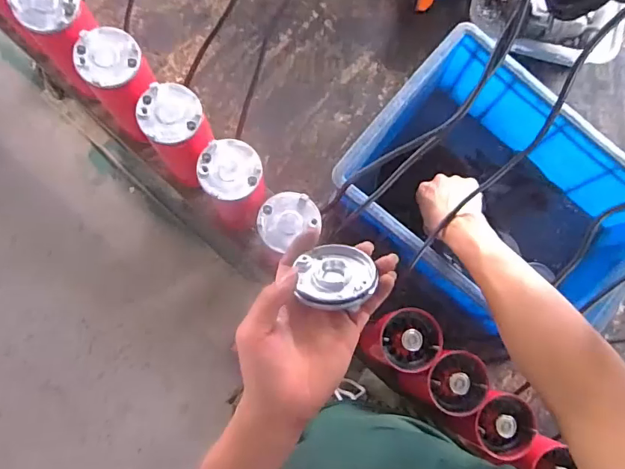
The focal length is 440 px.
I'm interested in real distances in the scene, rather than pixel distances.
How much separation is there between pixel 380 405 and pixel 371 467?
191 mm

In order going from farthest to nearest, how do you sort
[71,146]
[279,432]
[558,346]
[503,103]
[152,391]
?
[71,146] > [152,391] > [503,103] > [558,346] > [279,432]

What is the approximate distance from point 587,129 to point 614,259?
0.198 meters

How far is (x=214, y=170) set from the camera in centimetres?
55.4

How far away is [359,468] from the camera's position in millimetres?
394

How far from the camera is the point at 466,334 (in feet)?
2.301

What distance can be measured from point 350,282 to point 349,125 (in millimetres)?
446

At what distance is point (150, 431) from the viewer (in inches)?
55.20

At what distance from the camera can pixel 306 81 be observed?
0.771 meters

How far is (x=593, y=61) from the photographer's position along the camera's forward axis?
2.521ft

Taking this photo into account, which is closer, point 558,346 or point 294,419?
point 294,419

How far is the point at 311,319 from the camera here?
1.229ft

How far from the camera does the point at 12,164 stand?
5.105 ft

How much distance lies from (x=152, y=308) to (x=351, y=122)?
3.481 ft

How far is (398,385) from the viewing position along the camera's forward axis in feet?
2.153

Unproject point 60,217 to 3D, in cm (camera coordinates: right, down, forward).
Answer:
(-83.9, -4.7, 155.7)

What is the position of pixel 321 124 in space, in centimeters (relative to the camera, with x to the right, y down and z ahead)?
(1.8, -17.7, 75.6)

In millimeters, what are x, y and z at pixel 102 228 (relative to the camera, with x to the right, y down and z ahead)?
(-708, -10, 1566)

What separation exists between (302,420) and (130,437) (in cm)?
130.3

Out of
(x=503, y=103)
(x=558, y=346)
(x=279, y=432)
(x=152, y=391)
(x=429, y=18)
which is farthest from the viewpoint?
(x=152, y=391)

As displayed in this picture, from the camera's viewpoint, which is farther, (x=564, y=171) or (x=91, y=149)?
(x=91, y=149)

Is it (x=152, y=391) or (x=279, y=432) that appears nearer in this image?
(x=279, y=432)

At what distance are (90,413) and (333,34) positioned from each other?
1354mm
